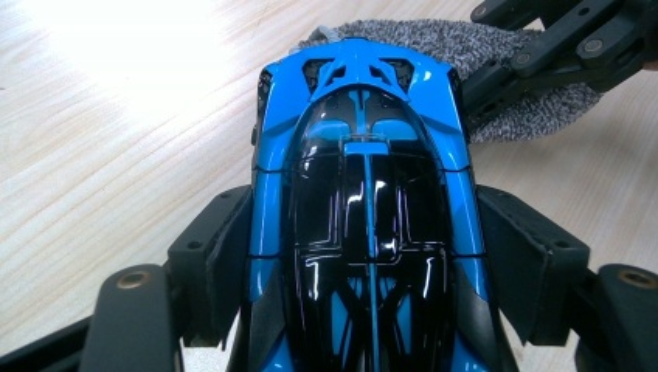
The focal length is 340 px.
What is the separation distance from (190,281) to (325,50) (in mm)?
78

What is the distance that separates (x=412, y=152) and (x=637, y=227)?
18.2 cm

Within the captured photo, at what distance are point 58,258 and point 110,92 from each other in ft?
0.36

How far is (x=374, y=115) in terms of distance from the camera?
91 millimetres

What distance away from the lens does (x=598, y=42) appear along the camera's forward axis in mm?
115

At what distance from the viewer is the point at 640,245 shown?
179 millimetres

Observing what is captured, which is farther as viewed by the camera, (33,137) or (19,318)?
(33,137)

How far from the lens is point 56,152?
190 millimetres

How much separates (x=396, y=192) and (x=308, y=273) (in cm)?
2.8

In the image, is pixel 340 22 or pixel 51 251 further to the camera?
pixel 340 22

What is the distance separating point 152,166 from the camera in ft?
0.62

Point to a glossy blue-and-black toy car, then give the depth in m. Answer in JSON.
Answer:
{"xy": [365, 203], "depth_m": 0.079}

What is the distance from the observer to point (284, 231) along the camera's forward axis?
0.08 metres

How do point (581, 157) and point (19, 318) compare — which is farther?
point (581, 157)

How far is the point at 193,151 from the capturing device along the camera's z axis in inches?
7.69

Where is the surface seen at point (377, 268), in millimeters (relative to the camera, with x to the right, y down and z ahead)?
(11, 18, 74)

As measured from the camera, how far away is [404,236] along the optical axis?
77 mm

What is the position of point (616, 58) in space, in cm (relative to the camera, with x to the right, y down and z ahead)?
(9.8, -4.4, 11.4)
